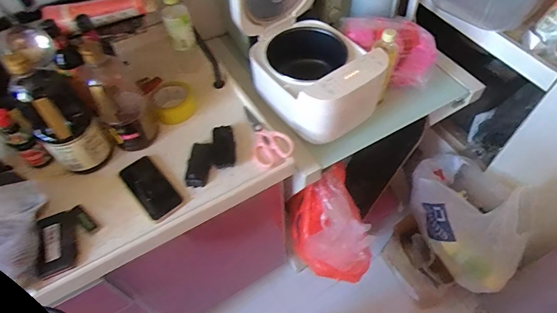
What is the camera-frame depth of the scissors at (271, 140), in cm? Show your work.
Opposite edges: (244, 110), (294, 145)
Physical size across the view ≈ 13.9 cm
Apparent size = sqrt((294 - 244)^2 + (145 - 110)^2) = 61 px
Focal length ≈ 370 px
Distance from the camera = focal length * physical size / apparent size = 370 * 13.9 / 61 = 84.3 cm
